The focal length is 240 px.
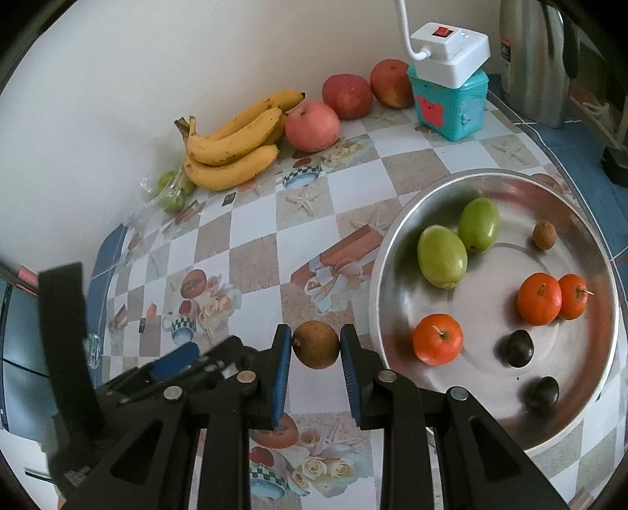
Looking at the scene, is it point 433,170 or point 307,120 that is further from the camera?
point 307,120

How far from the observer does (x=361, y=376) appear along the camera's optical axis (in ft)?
0.262

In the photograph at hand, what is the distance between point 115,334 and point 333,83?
0.571 m

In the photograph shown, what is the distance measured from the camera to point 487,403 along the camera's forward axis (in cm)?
12.4

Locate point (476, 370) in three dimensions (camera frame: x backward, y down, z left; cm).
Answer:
(-13.9, 7.6, -12.4)

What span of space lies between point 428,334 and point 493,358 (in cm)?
6.7

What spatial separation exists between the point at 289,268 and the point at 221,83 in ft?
1.137

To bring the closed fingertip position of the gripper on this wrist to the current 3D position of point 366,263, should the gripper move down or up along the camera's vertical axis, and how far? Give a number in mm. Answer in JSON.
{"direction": "up", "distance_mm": 42}

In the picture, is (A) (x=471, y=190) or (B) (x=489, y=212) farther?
(A) (x=471, y=190)

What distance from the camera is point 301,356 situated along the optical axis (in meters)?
0.119

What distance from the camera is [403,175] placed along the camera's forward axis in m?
0.229

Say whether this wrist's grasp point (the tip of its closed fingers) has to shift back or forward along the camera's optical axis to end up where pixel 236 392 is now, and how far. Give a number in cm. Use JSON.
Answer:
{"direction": "back", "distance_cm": 5.9}

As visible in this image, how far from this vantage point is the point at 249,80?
300mm

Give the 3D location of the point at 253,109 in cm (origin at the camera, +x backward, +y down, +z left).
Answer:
(-29.1, -23.8, 8.8)

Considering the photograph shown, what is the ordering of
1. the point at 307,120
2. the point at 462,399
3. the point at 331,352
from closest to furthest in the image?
1. the point at 462,399
2. the point at 331,352
3. the point at 307,120

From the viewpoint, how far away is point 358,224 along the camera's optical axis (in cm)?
22.6

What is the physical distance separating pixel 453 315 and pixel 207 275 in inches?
10.68

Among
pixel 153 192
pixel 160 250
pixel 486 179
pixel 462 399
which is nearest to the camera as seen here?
pixel 462 399

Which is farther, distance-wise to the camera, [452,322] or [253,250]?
[253,250]

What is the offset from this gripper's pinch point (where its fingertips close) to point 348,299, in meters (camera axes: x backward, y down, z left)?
(-0.073, -0.011, -0.029)

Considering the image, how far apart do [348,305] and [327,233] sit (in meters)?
0.076

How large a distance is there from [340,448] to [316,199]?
9.61 inches

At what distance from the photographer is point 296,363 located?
0.199 metres

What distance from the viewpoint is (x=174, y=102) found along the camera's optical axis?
307mm

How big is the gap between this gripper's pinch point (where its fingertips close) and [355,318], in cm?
7.4

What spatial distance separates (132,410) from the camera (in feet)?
0.174

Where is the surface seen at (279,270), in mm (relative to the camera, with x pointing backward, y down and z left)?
(-240, 1, 34)
